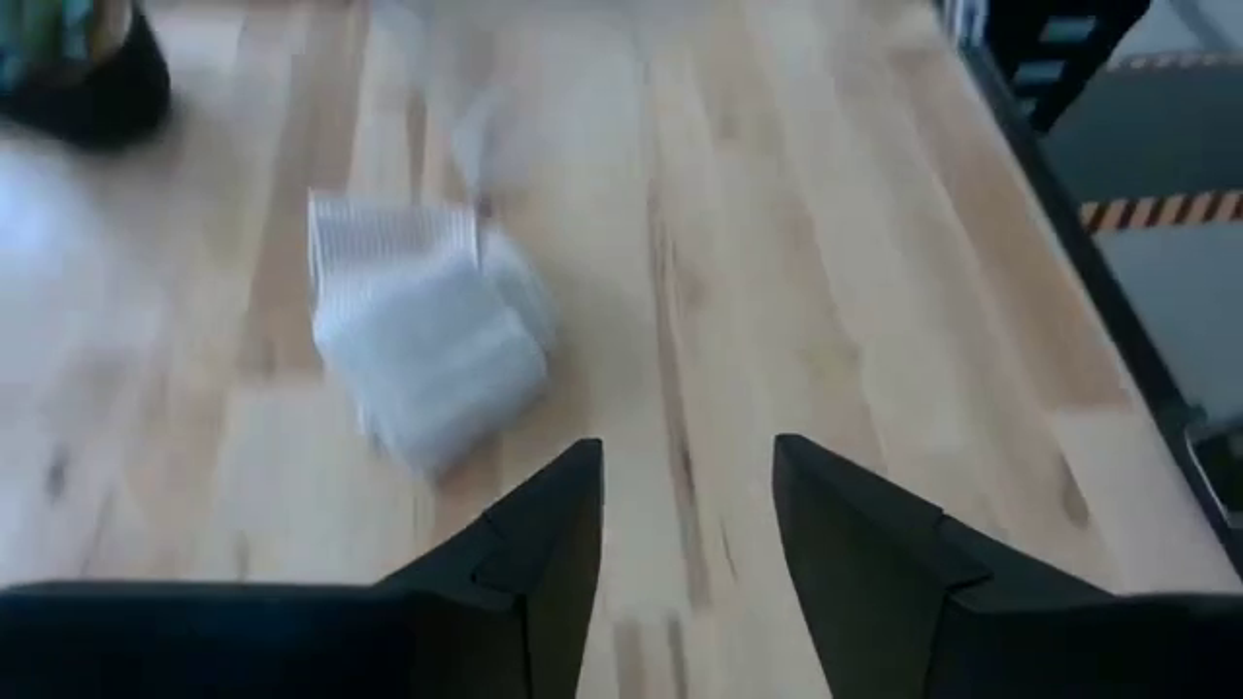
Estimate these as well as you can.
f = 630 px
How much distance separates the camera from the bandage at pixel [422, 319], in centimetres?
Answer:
26.9
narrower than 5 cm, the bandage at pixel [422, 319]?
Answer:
No.
